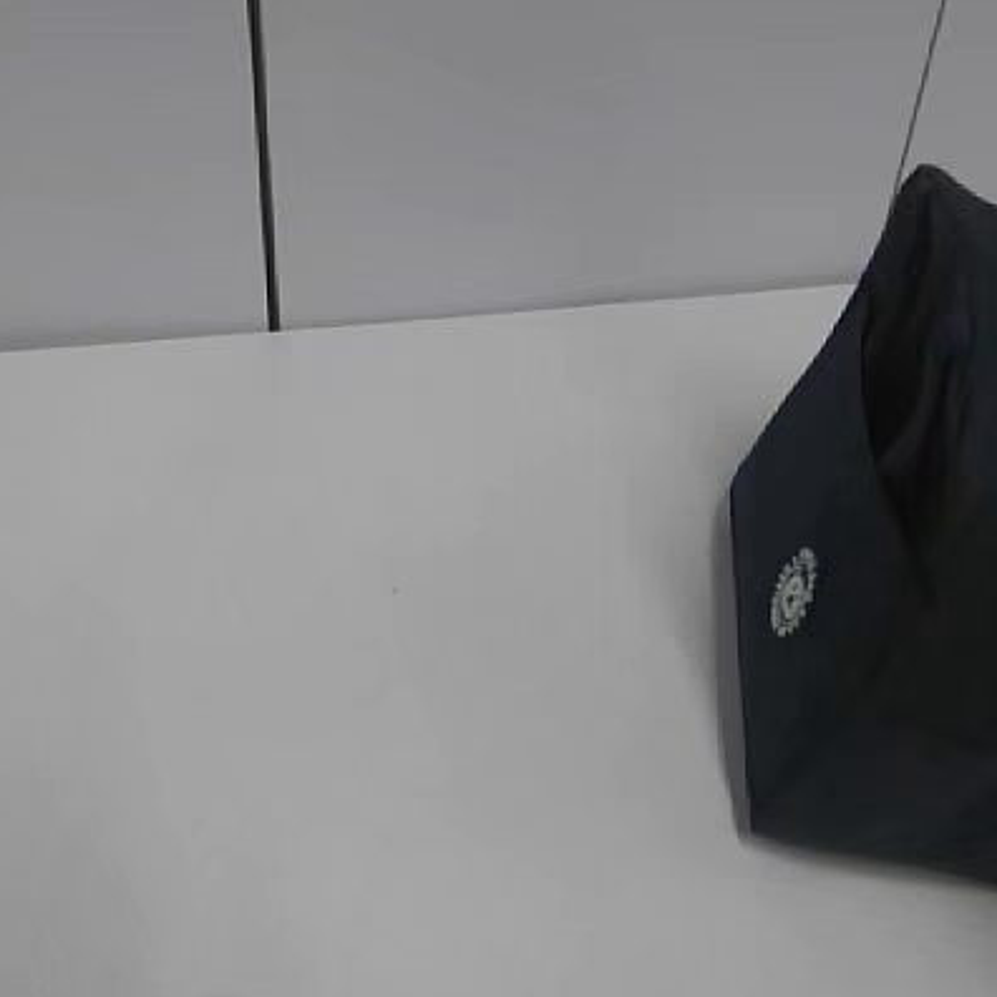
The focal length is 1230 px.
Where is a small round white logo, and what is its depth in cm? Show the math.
Pixel: (789, 590)
Edge pixels: (779, 634), (807, 551)
Size in pixels = √((807 - 779)² + (634 - 551)²) = 88 px
Actual size ≈ 3.2 cm
Depth = focal length × actual size / size in pixels = 1230 × 3.2 / 88 = 44.7 cm
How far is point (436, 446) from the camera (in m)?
0.558
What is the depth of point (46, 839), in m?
0.420
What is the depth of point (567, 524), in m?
0.531
